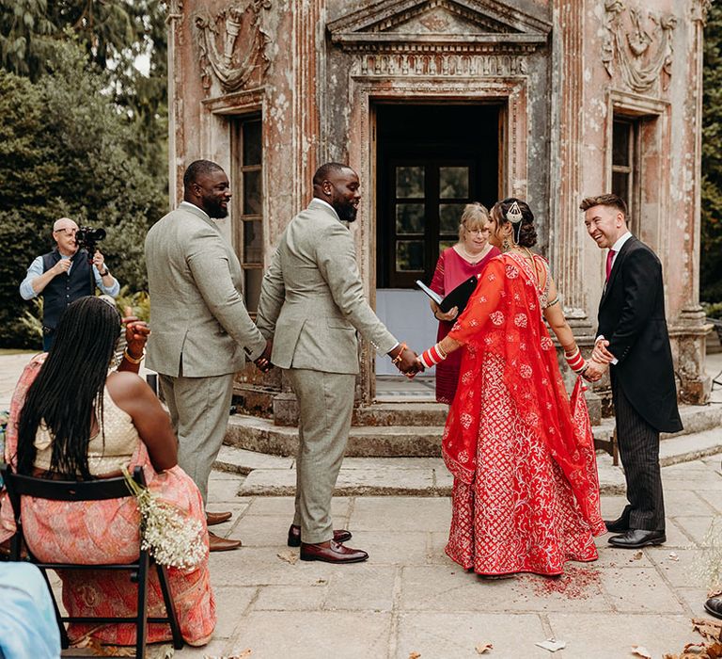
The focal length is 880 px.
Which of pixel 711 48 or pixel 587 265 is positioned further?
pixel 711 48

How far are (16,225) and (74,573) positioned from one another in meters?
16.1

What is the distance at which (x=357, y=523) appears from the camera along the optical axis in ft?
18.0

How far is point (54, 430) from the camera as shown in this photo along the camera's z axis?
3238 mm

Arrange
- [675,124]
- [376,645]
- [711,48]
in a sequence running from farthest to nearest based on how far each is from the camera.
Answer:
[711,48]
[675,124]
[376,645]

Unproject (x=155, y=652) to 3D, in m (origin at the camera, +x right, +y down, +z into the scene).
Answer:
(-0.83, 1.31, 3.58)

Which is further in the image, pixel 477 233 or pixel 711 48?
pixel 711 48

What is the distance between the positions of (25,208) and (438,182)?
1109 centimetres

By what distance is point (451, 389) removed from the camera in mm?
5773

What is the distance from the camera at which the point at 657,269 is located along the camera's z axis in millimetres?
4887

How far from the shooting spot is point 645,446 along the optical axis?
498 cm

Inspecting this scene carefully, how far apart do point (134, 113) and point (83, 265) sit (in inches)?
701

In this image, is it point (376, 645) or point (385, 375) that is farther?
point (385, 375)

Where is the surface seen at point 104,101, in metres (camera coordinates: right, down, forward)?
(-5.79, -5.15, 19.98)

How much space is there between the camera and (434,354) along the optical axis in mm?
4625

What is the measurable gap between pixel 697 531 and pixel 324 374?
99.1 inches

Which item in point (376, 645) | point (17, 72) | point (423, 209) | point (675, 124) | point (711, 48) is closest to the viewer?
point (376, 645)

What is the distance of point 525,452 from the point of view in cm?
448

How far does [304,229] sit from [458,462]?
1.46 meters

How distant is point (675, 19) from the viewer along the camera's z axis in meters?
7.96

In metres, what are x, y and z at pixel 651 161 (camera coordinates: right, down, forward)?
(2.66, -1.54, 8.11)

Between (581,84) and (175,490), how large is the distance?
511 centimetres

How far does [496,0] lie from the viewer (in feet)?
22.7
